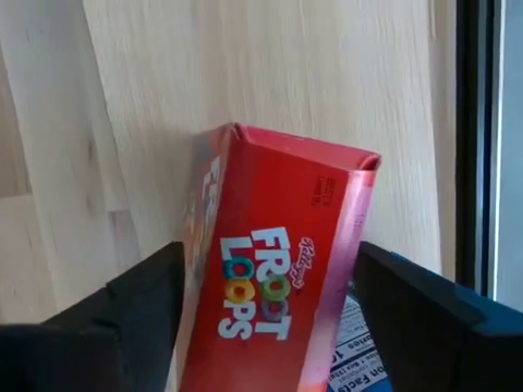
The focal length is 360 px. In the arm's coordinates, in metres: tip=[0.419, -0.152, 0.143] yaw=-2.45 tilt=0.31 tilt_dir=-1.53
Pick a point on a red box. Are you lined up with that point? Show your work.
Red box: pixel (281, 185)
Going straight down, the gripper lands at: (275, 257)
Error right in the image ≈ -0.005 m
Error up in the image ≈ 0.024 m
Image right, in the arm's axes = (cos(yaw), sin(yaw)) = (cos(-2.45), sin(-2.45)) = (-0.770, -0.638)
Image up, in the arm's axes = (-sin(yaw), cos(yaw)) = (0.638, -0.770)
Move = error right × image right + error up × image up = -0.005 × (-0.770, -0.638) + 0.024 × (0.638, -0.770) = (0.019, -0.015) m
Target = tip + move = (0.419, -0.152) + (0.019, -0.015) = (0.438, -0.167) m
Distance to move = √(0.019² + (-0.015)²) = 0.024 m
Lined up (within 0.02 m)? 0.024 ≥ 0.02, so no
